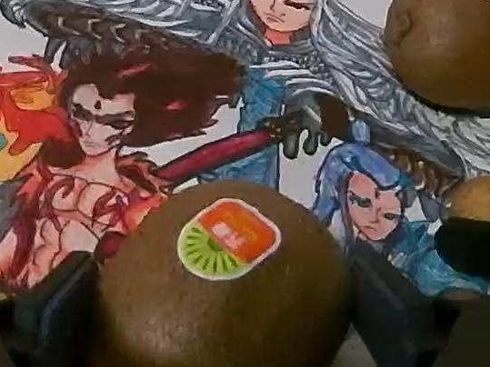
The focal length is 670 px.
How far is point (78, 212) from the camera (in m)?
0.18
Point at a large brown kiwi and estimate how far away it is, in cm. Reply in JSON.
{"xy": [195, 355], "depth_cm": 12.8}
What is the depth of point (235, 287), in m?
0.13
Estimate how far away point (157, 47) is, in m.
0.24
